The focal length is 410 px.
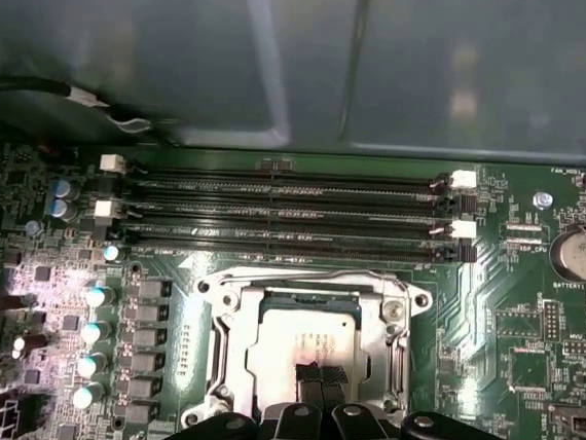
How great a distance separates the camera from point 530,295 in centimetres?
17.1

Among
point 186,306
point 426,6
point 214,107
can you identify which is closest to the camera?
point 426,6

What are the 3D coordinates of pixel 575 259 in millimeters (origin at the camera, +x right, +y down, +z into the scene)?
(117, 16, 166)

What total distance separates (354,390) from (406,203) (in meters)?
0.081

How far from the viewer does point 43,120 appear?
16.4 cm

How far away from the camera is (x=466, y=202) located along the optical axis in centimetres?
16.1

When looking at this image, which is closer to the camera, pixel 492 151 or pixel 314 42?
pixel 314 42

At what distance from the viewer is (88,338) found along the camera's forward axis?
0.170 m

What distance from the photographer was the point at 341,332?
0.165 metres

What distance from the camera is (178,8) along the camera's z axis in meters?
0.100

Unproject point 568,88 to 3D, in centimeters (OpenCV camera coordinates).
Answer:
(8.2, -3.9, 11.9)

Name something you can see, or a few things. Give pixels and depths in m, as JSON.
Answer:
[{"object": "cpu cover", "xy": [243, 356], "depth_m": 0.167}, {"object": "coin battery", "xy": [576, 253], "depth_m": 0.167}]

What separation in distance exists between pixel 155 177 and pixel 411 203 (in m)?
0.115

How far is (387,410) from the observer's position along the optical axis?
159 mm

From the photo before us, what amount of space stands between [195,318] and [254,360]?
0.106 feet

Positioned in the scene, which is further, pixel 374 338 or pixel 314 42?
pixel 374 338

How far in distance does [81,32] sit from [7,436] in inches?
6.29

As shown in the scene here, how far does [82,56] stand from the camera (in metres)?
0.126
